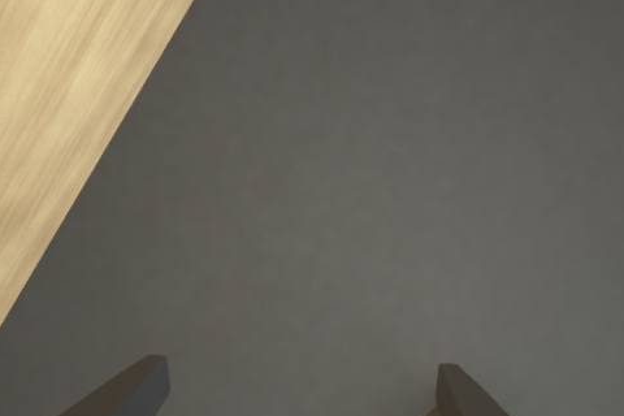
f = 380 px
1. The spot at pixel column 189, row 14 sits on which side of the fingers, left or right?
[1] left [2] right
1
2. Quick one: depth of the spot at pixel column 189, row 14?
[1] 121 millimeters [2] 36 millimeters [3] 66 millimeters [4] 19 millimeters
1
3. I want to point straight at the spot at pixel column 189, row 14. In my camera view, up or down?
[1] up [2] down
1
